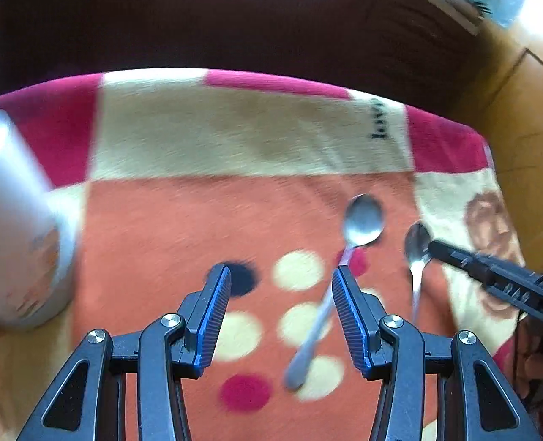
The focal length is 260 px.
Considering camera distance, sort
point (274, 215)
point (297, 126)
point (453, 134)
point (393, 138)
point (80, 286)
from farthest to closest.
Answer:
point (453, 134)
point (393, 138)
point (297, 126)
point (274, 215)
point (80, 286)

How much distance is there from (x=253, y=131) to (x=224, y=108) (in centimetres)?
3.4

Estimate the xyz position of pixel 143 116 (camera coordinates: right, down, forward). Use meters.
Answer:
(-0.111, -0.087, 0.191)

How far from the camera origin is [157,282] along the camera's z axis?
163 mm

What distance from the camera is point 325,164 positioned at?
0.247m

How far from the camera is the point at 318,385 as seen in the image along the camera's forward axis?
0.154 metres

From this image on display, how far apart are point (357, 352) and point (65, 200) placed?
8.88 inches

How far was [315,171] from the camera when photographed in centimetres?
24.3

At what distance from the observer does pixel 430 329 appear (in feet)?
0.637

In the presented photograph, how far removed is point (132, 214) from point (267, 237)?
0.107 meters

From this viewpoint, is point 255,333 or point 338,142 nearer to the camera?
point 255,333

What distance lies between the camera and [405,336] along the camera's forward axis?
0.069 meters

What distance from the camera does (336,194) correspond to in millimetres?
241

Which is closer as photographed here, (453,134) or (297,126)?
(297,126)

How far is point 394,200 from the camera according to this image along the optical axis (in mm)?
261

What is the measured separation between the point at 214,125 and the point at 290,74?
0.805 meters

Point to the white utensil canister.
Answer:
[0, 238]

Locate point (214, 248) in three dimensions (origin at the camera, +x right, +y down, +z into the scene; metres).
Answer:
(-0.042, 0.020, 0.188)
